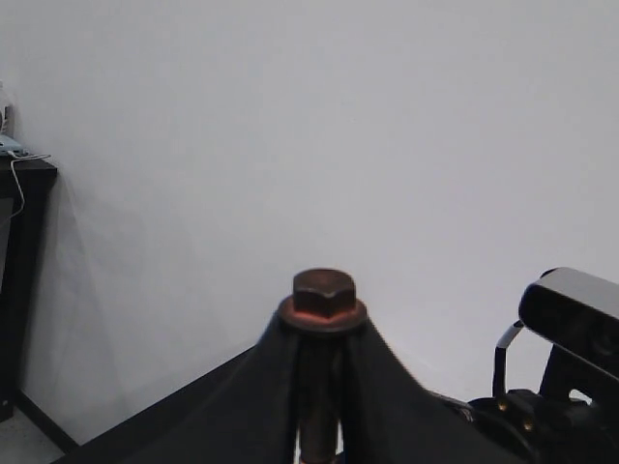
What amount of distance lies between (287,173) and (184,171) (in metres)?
0.23

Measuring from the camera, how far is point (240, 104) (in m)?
0.77

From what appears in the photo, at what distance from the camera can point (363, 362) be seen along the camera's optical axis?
90 millimetres

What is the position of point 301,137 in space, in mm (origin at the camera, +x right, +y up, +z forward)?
(-14, 112, 724)

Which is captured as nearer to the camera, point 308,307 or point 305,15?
point 308,307

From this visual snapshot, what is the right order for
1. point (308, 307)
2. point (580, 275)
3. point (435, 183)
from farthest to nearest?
point (435, 183)
point (580, 275)
point (308, 307)

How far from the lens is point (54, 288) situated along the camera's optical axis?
1.14 m

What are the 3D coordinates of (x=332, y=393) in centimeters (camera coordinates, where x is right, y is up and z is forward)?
(0.5, -3.9, 10.2)

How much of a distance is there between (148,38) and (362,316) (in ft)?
2.86

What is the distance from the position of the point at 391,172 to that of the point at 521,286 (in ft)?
0.72

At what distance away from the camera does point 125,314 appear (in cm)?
102.8

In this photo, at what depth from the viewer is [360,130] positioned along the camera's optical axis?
671mm

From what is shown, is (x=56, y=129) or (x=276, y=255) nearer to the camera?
(x=276, y=255)

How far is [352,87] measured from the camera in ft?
2.19

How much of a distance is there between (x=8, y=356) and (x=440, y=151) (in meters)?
1.20

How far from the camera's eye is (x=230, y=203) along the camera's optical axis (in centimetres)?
82.3

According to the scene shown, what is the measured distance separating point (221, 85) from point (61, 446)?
1.03 m

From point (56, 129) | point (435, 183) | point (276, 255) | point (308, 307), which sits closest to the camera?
point (308, 307)

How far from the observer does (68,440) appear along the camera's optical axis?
121.4cm

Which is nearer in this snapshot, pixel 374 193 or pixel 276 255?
pixel 374 193

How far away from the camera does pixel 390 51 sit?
0.63 metres

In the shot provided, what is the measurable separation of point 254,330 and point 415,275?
32.9 centimetres

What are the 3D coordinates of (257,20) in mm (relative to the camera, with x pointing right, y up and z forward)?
(-80, 289, 728)
